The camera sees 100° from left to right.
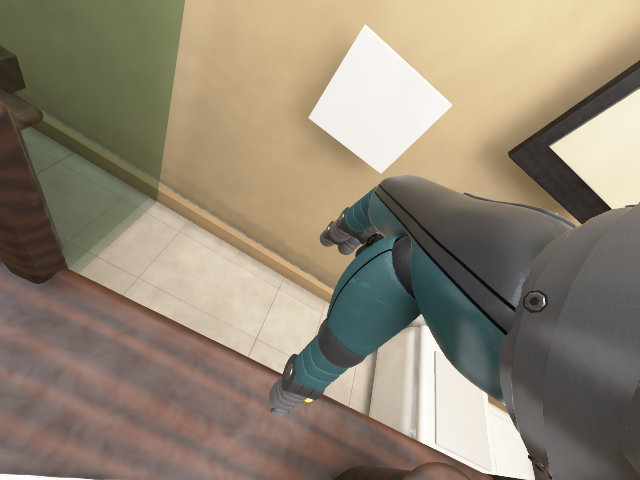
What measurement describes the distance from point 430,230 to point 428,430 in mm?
1390

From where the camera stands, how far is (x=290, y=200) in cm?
130.0

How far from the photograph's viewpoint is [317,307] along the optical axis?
1604 millimetres

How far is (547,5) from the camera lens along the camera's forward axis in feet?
2.089

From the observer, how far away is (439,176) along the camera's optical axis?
1.009 m

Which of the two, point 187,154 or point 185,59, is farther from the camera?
point 187,154

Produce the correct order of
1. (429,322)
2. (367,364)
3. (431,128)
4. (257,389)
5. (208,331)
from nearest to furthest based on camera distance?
(429,322), (257,389), (431,128), (208,331), (367,364)

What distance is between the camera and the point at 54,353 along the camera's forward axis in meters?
0.385

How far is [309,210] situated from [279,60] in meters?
0.623

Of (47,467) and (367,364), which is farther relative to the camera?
(367,364)

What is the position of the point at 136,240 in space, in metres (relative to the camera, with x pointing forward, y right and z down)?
(1.264, -0.857, 0.002)

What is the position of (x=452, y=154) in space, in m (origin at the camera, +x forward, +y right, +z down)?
(0.939, 0.460, -0.297)

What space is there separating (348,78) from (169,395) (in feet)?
2.679

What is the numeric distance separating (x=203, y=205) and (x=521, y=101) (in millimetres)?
1442

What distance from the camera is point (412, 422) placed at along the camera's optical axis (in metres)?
1.193

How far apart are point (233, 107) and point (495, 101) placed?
88.8 centimetres

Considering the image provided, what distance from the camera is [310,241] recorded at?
1.474 metres

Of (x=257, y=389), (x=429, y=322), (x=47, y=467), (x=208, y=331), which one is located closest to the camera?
(x=429, y=322)

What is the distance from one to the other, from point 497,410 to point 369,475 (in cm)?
145.1

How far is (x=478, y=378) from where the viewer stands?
0.060 meters

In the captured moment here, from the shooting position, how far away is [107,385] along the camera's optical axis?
39.7cm

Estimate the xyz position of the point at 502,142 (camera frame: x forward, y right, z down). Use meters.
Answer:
(0.870, 0.586, -0.313)
